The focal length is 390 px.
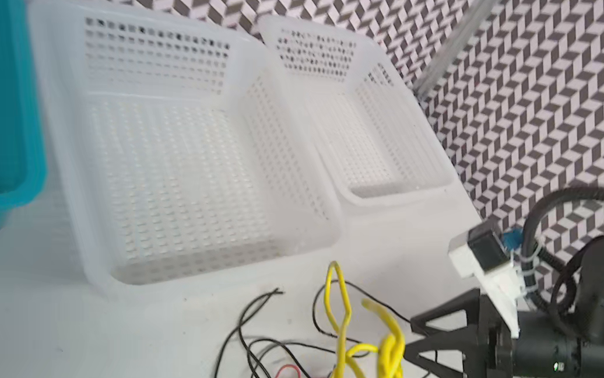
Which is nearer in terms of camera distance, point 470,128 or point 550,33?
point 550,33

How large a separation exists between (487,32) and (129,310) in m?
0.83

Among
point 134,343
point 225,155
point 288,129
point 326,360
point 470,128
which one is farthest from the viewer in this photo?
point 470,128

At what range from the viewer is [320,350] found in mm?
508

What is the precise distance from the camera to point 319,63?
31.02 inches

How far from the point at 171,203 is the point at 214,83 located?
20.1 centimetres

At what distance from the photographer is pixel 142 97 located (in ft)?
2.03

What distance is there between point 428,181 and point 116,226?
478 millimetres

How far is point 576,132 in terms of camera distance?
666 mm

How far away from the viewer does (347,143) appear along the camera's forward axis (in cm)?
75.4

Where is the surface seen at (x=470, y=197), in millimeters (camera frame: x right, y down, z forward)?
(410, 19, 888)

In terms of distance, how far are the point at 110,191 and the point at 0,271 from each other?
124mm

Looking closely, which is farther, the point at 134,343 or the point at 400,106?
the point at 400,106

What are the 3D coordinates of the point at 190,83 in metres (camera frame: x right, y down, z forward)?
(-0.153, -0.142, 0.637)

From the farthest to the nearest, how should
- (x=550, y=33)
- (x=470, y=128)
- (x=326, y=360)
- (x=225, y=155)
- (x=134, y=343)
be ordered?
1. (x=470, y=128)
2. (x=550, y=33)
3. (x=225, y=155)
4. (x=326, y=360)
5. (x=134, y=343)

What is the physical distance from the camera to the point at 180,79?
0.63m

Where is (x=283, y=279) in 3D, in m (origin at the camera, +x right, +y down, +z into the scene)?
(-0.020, 0.118, 0.549)

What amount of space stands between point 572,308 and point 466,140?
26.26 inches

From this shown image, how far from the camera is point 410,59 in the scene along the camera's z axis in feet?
2.99

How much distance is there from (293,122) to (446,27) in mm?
530

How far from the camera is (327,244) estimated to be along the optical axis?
0.47m

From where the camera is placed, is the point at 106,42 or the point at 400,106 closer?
the point at 106,42

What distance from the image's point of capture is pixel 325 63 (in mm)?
794
